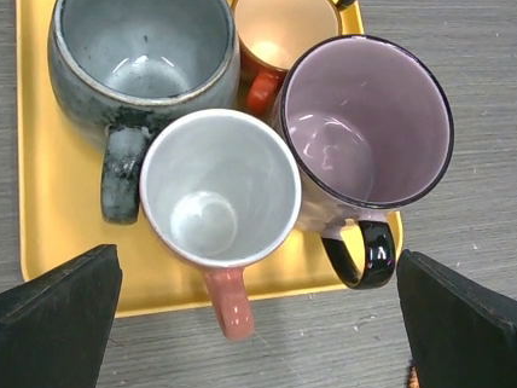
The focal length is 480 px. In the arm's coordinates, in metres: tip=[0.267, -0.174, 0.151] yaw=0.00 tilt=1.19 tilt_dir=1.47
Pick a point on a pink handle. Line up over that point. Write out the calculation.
Pink handle: at (225, 285)
Where the gripper would land: (225, 281)
Gap right in the image: about 0.000 m
Gap up in the image: about -0.001 m
Image right, in the arm's axes = (cos(yaw), sin(yaw)) = (cos(0.00), sin(0.00)) = (1.000, 0.000)
Image up, in the arm's axes = (-sin(yaw), cos(yaw)) = (0.000, 1.000)
Move = gap right * image right + gap up * image up = 0.000 * (1.000, 0.000) + (-0.001) * (0.000, 1.000) = (0.000, -0.001) m
Target = tip + move = (0.267, -0.174) + (0.000, -0.001) = (0.267, -0.175) m
Distance to move = sqrt(0.000^2 + (-0.001)^2) = 0.001 m
Already lined up (within 0.02 m)? 0.001 < 0.02, so yes
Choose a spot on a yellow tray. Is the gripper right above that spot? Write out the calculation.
Yellow tray: at (62, 223)
Where the gripper would land: (225, 281)
Gap right in the image: about -0.082 m
Gap up in the image: about 0.039 m
Image right, in the arm's axes = (cos(yaw), sin(yaw)) = (cos(0.00), sin(0.00)) = (1.000, 0.000)
Image up, in the arm's axes = (-sin(yaw), cos(yaw)) = (0.000, 1.000)
Move = gap right * image right + gap up * image up = -0.082 * (1.000, 0.000) + 0.039 * (0.000, 1.000) = (-0.082, 0.039) m
Target = tip + move = (0.267, -0.174) + (-0.082, 0.039) = (0.185, -0.135) m
Distance to move = sqrt((-0.082)^2 + 0.039^2) = 0.091 m
Lined up (within 0.02 m)? 0.091 >= 0.02, so no
